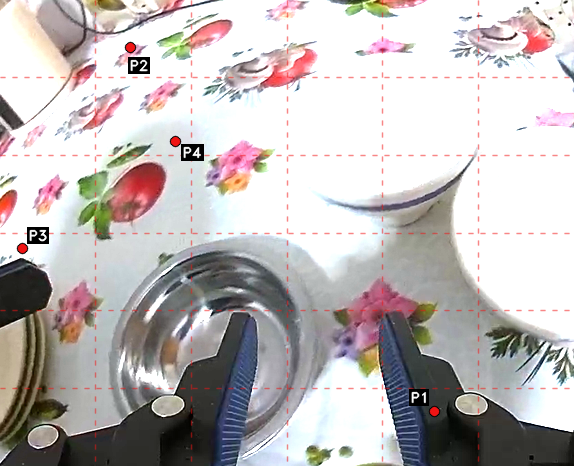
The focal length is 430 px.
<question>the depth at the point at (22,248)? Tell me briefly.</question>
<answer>That's 15.5in.</answer>
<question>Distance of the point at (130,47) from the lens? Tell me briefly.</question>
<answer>Maybe 22.4in.</answer>
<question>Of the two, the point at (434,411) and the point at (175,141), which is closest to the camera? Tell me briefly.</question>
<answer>The point at (434,411) is closest.</answer>
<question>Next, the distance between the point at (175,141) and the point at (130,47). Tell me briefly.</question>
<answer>About 11.7in, straight-line.</answer>
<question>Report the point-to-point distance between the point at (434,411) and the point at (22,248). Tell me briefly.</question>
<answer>It's about 17.6in.</answer>
